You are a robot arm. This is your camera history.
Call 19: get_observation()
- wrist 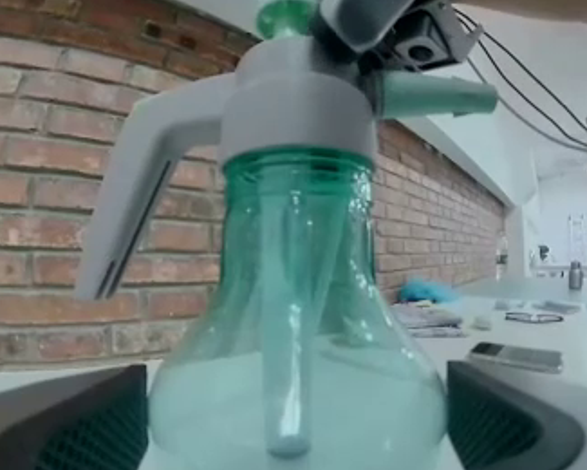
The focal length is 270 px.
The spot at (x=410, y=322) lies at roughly 566 mm from the camera.
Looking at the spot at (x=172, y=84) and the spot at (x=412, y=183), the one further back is the spot at (x=412, y=183).
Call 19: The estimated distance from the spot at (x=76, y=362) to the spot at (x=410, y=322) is 645 mm.
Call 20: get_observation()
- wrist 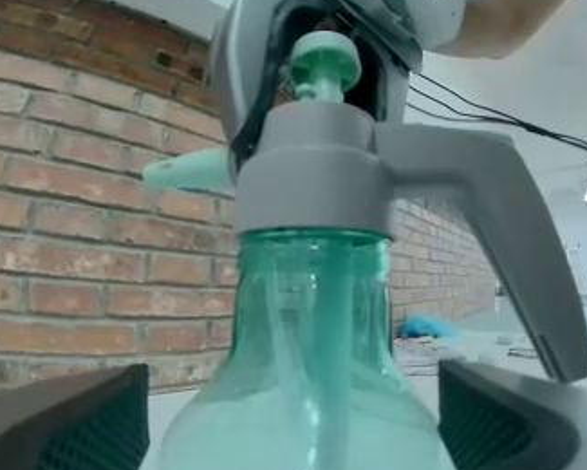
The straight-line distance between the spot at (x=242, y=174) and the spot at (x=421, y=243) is 1133 mm.
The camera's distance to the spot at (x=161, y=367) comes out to 410 mm.
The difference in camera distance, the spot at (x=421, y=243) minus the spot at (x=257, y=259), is 990 mm.
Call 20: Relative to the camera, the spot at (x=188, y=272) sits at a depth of 468 mm.
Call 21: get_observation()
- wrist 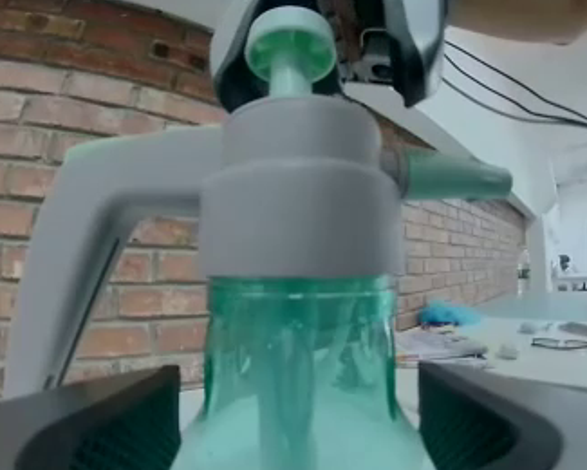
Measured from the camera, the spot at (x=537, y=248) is 2192 mm away.
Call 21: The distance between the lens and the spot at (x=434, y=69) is 78 mm.
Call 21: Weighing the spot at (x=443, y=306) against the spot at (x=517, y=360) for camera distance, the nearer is the spot at (x=517, y=360).
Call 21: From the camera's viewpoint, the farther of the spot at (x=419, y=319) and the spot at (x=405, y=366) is the spot at (x=419, y=319).
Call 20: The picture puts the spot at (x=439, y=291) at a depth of 1173 mm.
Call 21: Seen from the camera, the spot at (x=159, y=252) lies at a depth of 426 mm.
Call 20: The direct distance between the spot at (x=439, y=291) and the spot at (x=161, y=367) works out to 1189 mm.
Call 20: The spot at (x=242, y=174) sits 99 mm from the camera.
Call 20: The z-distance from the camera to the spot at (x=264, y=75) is 105 mm.
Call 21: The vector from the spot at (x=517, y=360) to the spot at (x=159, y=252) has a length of 739 mm.
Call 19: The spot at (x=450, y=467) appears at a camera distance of 170 mm.
